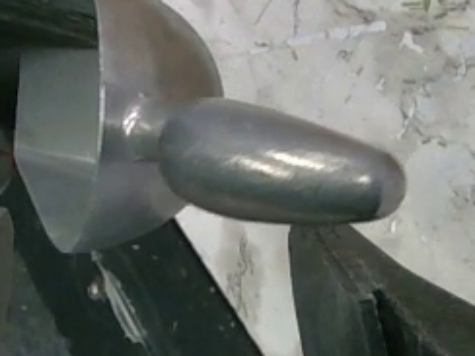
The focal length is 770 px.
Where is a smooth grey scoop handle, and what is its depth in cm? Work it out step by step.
Position in the image: (242, 160)
Opposite edges: (158, 140), (402, 201)
Span in the image = sqrt((402 - 158)^2 + (201 - 140)^2) = 252 px
Actual span ≈ 3.8 cm
Distance = focal length * actual span / span in the image = 770 * 3.8 / 252 = 11.6 cm
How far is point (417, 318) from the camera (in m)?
0.090
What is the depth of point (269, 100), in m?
0.446
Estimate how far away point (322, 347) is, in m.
0.120
